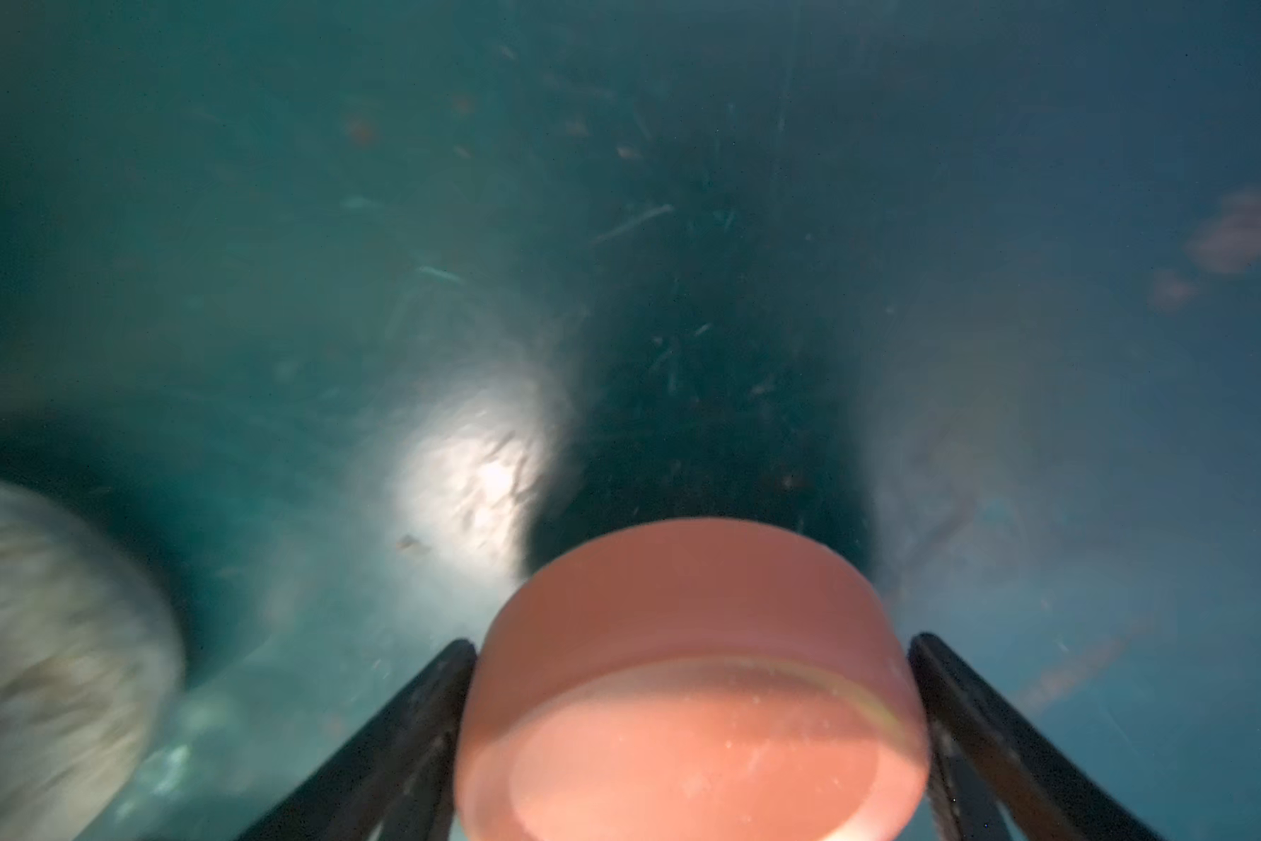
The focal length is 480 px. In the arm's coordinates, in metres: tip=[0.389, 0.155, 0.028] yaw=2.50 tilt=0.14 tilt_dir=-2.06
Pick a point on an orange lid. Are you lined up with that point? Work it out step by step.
Orange lid: pixel (695, 699)
Spot straight below the gripper: (682, 669)
Gap right in the image ~ 0.002 m
Gap up in the image ~ 0.017 m, ignoring height (the point only appears below the landing spot because of the viewpoint)
Image right, in the arm's axes = (cos(yaw), sin(yaw)) = (cos(2.50), sin(2.50)) = (-0.801, 0.598)
Image up, in the arm's axes = (-sin(yaw), cos(yaw)) = (-0.598, -0.801)
Move = gap right * image right + gap up * image up = 0.002 * (-0.801, 0.598) + 0.017 * (-0.598, -0.801) = (-0.012, -0.012) m
Target = tip + move = (0.389, 0.155) + (-0.012, -0.012) = (0.377, 0.143) m
Length of the move = sqrt((-0.012)**2 + (-0.012)**2) = 0.017 m
Lined up (within 0.02 m)? 0.017 < 0.02, so yes
